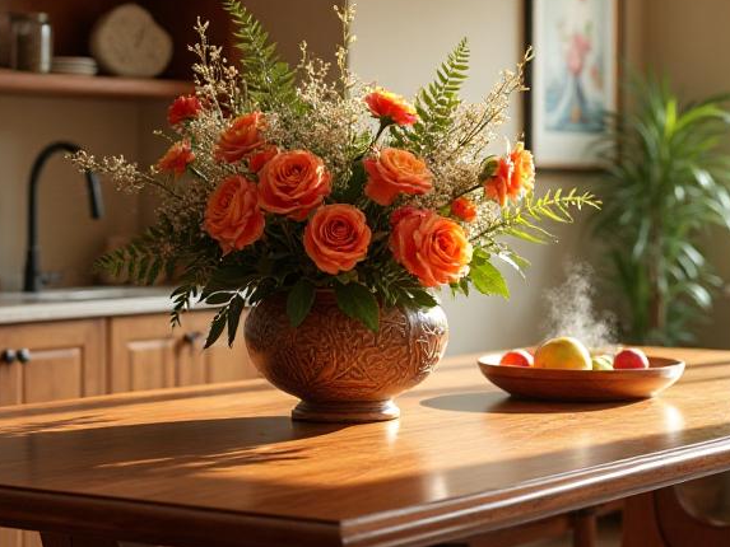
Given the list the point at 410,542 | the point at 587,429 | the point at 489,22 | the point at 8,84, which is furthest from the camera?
the point at 489,22

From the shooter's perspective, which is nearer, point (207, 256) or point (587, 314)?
point (207, 256)

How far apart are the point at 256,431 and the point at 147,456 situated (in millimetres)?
279

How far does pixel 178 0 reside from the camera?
5059 millimetres

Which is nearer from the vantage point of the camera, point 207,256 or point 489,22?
point 207,256

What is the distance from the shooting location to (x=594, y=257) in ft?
19.3

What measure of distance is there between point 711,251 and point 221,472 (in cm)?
426

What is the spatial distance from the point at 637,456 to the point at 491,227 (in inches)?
21.5

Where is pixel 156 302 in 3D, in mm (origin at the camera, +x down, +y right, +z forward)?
(79, -573, 4321)

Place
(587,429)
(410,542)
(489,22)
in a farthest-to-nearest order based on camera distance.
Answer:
(489,22)
(587,429)
(410,542)

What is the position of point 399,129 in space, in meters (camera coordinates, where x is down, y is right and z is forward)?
(-0.23, 0.06, 2.53)

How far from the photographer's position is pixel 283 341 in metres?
2.39

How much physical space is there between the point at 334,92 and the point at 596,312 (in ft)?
11.7

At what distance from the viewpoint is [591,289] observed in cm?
579

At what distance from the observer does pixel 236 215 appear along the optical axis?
7.52 ft

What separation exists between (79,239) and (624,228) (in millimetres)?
2019

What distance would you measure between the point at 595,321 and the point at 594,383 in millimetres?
3160

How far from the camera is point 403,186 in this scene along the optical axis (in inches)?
90.0

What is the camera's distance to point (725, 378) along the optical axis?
3.06 m

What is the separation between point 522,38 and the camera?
5434 millimetres

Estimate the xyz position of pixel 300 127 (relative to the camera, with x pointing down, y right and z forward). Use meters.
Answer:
(-0.22, -0.10, 2.39)

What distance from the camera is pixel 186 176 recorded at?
2592 millimetres

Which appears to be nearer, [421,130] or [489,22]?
[421,130]
